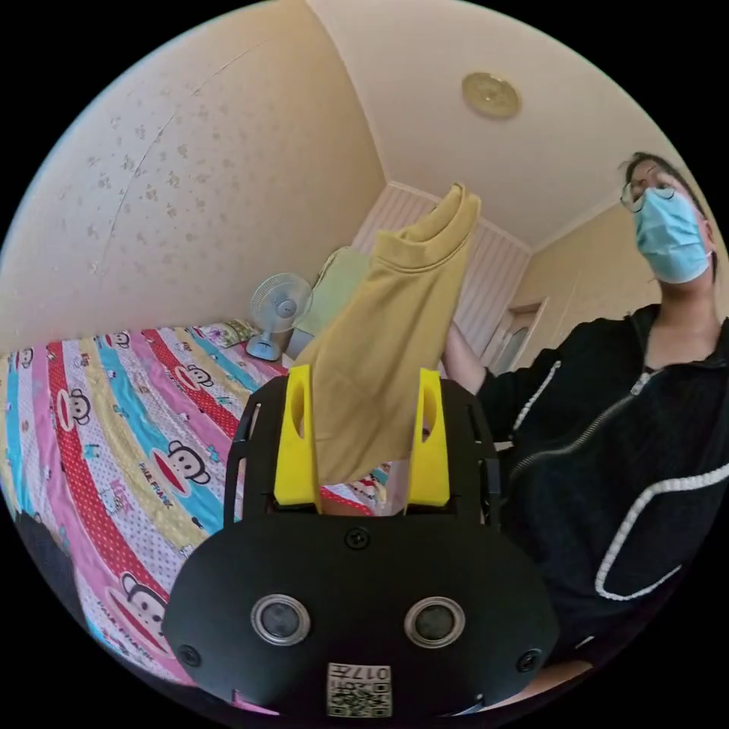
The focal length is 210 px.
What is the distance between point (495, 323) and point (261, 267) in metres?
2.615

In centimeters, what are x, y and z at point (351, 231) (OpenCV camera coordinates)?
(-18.8, -167.6, 222.6)

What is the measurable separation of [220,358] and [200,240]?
0.698 metres

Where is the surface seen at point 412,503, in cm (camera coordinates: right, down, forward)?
(1.5, 4.3, 6.2)

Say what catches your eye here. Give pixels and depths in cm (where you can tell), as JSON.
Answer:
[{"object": "green cushion", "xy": [338, 288], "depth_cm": 213.4}, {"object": "colourful striped cartoon sheet", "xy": [114, 456]}, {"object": "yellow jacket", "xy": [395, 319]}, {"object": "small fan", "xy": [277, 311], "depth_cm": 123.7}]

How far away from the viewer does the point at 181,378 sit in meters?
0.742

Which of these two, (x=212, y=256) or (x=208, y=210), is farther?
(x=212, y=256)

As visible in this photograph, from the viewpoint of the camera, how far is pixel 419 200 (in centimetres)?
213.9

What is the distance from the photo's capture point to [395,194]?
2.161 m

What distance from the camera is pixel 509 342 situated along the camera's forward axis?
2.197 meters

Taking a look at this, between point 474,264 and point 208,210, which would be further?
point 474,264

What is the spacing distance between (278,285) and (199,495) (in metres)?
1.137

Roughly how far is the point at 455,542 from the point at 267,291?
4.469 feet

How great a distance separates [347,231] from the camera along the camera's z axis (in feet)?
6.982

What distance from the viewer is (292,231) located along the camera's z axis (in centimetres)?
145.0

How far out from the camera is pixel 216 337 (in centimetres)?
112.9

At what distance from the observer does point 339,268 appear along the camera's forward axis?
83.55 inches

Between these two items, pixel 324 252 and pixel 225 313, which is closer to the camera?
pixel 225 313
